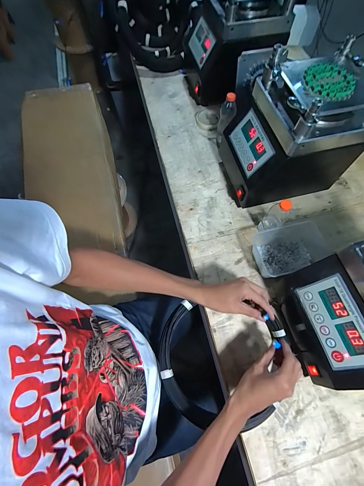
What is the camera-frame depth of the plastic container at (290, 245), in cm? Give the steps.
Edge pixels: (254, 261), (322, 235)
Actual size across the line of sight: about 18.9 cm
Apparent size = sqrt((322 - 254)^2 + (261 - 235)^2) = 73 px
Focal length: about 220 px
Distance from the camera = focal length * actual size / apparent size = 220 * 18.9 / 73 = 57.0 cm
